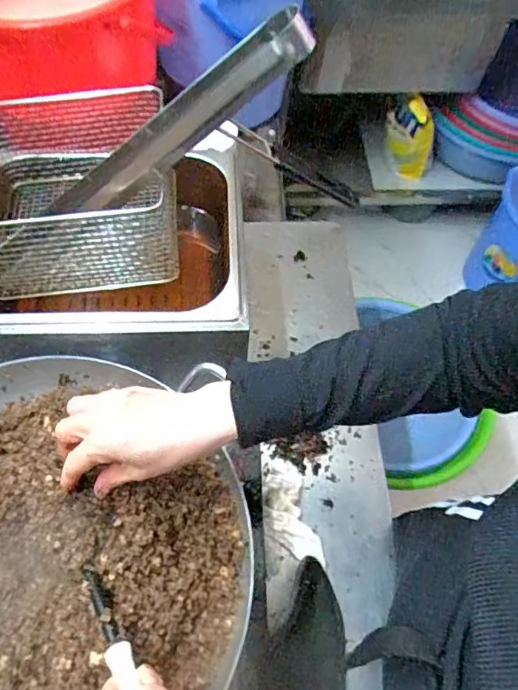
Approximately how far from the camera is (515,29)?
1224 mm

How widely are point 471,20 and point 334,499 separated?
113.4 centimetres

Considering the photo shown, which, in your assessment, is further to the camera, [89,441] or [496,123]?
[496,123]

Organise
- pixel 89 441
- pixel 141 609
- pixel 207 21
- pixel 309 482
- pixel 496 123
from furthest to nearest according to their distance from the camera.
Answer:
pixel 496 123, pixel 207 21, pixel 309 482, pixel 141 609, pixel 89 441

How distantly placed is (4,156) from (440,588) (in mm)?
615

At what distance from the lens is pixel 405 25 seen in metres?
1.140

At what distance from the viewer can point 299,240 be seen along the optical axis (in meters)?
0.785

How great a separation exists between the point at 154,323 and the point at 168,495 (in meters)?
0.173

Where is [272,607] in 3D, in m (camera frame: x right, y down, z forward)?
(0.014, 0.287, 0.546)

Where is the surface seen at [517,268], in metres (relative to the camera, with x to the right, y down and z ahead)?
(0.770, -0.229, 1.564)

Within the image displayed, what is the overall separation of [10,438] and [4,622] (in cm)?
15.1

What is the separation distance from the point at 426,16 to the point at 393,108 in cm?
33.0

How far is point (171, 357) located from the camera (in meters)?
0.522

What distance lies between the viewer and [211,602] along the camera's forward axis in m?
0.412

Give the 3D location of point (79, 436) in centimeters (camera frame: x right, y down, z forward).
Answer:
(-13.5, 6.9, 36.3)

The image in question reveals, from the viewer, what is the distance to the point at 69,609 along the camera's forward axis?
1.197 ft

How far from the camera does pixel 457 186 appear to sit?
1.639m

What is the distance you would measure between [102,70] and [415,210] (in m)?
1.284

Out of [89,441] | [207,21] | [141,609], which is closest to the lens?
[89,441]

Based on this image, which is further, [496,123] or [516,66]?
[496,123]

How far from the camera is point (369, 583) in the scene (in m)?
0.561

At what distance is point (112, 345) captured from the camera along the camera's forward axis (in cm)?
51.1

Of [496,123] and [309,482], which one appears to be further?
[496,123]
